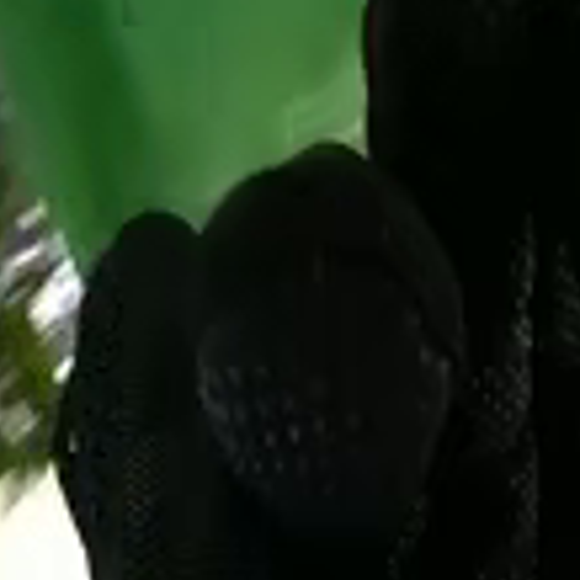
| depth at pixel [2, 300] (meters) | 2.82 |
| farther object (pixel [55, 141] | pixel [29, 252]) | pixel [29, 252] |
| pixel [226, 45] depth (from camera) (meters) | 1.27 |
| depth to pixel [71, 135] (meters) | 1.34 |
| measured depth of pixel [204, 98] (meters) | 1.30 |
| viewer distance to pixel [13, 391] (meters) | 2.87 |
